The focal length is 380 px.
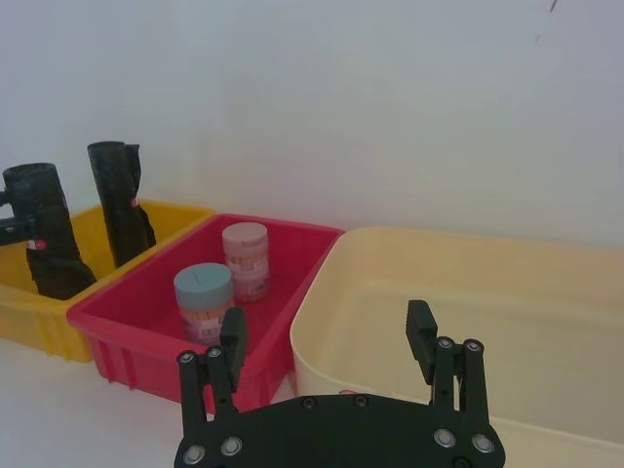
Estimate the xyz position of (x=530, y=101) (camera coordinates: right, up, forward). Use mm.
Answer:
(225, 137, 393)

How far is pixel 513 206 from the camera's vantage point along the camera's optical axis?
441mm

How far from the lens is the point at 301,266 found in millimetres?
477

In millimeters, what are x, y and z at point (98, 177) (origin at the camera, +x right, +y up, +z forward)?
(-239, 62, 423)

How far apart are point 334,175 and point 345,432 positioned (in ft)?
1.350

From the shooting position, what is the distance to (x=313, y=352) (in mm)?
335

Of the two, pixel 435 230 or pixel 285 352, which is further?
pixel 435 230

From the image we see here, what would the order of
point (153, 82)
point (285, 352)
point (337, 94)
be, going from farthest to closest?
point (153, 82), point (337, 94), point (285, 352)

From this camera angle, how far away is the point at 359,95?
17.55 inches

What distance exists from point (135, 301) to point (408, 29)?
393 millimetres

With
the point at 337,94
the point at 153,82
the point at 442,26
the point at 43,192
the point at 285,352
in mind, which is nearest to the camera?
the point at 285,352

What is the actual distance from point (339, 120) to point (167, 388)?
1.119 ft

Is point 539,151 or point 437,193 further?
point 437,193

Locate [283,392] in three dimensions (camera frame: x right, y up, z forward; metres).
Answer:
(-0.025, -0.132, 0.319)

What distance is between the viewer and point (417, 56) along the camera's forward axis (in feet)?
1.343

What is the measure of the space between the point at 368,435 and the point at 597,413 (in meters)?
0.307

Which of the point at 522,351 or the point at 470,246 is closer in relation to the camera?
the point at 522,351

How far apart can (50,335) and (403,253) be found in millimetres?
363

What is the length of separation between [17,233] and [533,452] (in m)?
0.437

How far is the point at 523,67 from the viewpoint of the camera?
15.03 inches

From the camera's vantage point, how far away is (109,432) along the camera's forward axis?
0.288 metres

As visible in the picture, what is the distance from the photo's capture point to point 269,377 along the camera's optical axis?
28.9 centimetres

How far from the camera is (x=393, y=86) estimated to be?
43.0 cm
